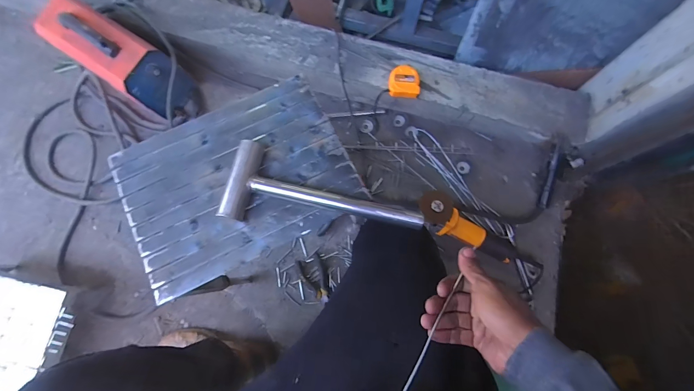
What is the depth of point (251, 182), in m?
0.446
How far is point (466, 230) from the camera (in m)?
0.759
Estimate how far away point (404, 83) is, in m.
0.821
